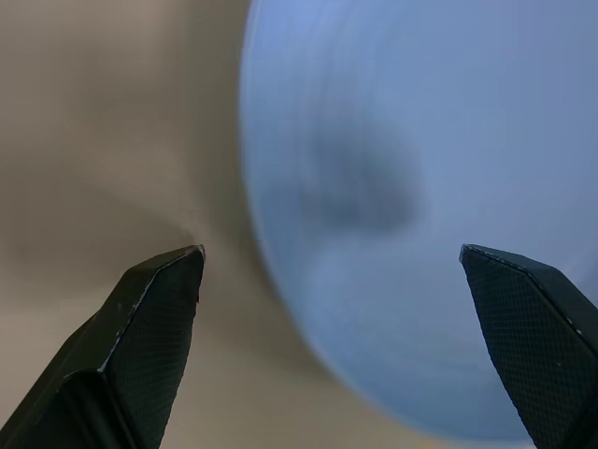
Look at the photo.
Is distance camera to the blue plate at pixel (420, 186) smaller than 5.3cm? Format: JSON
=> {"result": false}
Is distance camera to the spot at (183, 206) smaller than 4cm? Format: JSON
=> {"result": false}
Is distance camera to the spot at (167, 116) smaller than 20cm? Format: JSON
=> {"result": true}
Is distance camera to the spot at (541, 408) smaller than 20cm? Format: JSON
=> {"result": true}
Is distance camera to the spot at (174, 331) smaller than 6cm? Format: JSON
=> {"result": false}
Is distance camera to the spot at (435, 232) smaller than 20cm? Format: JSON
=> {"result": true}
